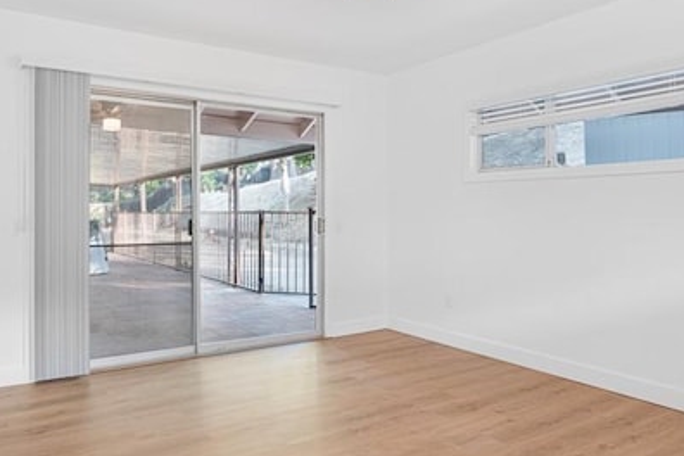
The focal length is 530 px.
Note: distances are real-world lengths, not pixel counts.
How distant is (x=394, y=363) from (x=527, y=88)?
230 cm

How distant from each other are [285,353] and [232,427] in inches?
59.4

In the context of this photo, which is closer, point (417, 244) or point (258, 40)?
point (258, 40)

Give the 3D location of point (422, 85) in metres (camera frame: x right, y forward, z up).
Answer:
(0.73, 5.01, 1.34)

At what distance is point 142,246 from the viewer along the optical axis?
13.0ft

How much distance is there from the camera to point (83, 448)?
2574mm

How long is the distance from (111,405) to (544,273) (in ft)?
10.2

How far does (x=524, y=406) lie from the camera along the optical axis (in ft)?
11.4

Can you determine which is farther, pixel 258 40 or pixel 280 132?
pixel 280 132

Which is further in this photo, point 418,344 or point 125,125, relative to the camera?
point 418,344

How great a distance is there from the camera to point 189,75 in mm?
4017

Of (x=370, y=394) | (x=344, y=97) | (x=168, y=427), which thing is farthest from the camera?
(x=344, y=97)

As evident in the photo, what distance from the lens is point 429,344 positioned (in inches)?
191

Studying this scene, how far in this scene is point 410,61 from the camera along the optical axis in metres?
4.87

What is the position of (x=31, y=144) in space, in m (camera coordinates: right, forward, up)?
(-2.11, 3.31, 0.56)

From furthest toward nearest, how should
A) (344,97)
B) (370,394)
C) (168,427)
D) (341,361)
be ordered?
(344,97), (341,361), (370,394), (168,427)

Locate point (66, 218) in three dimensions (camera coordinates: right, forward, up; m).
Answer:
(-1.91, 3.45, 0.06)

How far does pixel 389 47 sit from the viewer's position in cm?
442

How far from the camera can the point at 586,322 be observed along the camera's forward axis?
3947mm

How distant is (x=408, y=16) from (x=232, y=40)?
1369 millimetres

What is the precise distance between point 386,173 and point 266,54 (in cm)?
173

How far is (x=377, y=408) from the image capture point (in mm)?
3317

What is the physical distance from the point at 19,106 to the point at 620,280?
4122 millimetres
